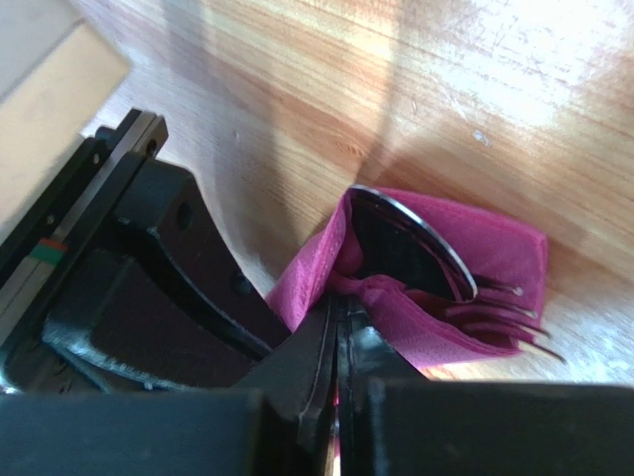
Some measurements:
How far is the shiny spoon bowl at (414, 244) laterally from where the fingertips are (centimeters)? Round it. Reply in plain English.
Measured left/right from the fingertips, the shiny spoon bowl at (414, 244) sits 2 centimeters right.

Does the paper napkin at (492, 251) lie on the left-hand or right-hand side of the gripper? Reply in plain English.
In the photo, the paper napkin at (492, 251) is found to the right of the gripper.

